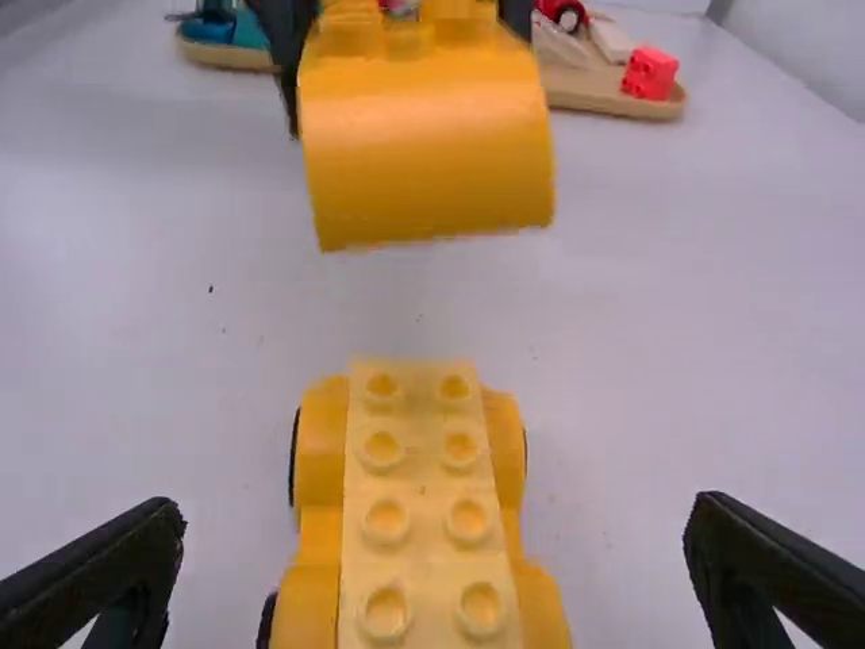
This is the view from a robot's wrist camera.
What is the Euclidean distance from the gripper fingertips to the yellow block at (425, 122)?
7 cm
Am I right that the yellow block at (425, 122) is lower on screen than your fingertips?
no
